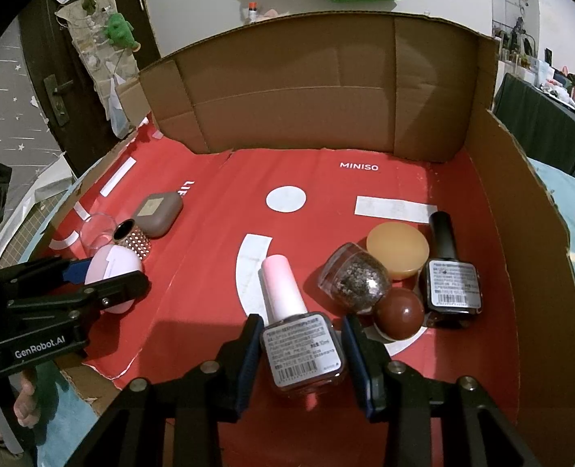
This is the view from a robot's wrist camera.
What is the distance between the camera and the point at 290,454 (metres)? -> approx. 0.081m
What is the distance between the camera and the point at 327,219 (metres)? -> approx. 0.180m
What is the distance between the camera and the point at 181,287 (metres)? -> approx. 0.158m
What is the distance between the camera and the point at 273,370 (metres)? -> approx. 0.095m
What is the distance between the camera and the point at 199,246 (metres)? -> approx. 0.181m
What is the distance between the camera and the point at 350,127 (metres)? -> approx. 0.213m
